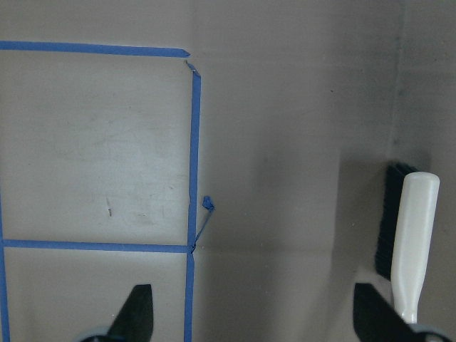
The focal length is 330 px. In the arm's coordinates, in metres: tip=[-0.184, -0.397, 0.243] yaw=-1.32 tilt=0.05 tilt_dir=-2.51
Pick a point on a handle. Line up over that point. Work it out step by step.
Handle: at (420, 189)
Where the gripper would land: (236, 188)
Gap right in the picture ~ 0.197 m
Gap up in the picture ~ 0.010 m
Picture right, in the arm's axes = (cos(yaw), sin(yaw)) = (cos(-1.32), sin(-1.32)) = (0.248, -0.969)
Picture up, in the arm's axes = (-sin(yaw), cos(yaw)) = (0.969, 0.248)
Move = gap right * picture right + gap up * picture up = 0.197 * (0.248, -0.969) + 0.010 * (0.969, 0.248) = (0.059, -0.188) m
Target = tip + move = (-0.184, -0.397) + (0.059, -0.188) = (-0.125, -0.585) m
Length of the move = sqrt(0.059**2 + (-0.188)**2) = 0.197 m
Lined up before the move (within 0.02 m)? 0.197 >= 0.02, so no
